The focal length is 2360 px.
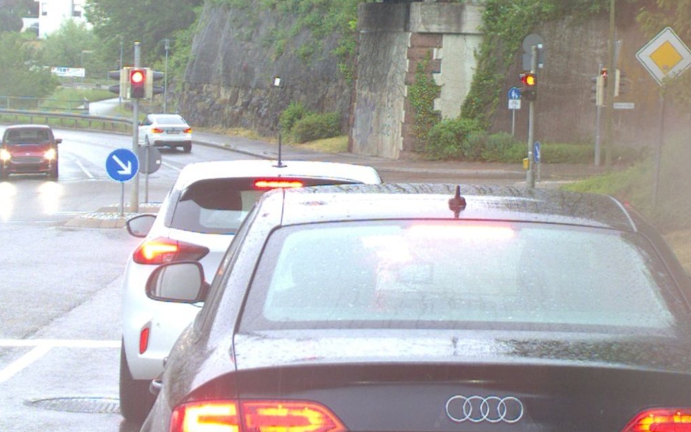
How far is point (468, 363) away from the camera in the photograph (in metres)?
5.74

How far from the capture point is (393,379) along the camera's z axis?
5.70 metres

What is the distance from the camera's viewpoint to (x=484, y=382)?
570 cm

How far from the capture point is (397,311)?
5.79 meters

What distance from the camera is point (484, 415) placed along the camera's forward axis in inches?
224

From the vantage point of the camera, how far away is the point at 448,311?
18.9ft

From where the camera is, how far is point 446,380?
5704 millimetres

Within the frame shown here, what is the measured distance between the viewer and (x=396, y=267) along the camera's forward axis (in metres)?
5.77
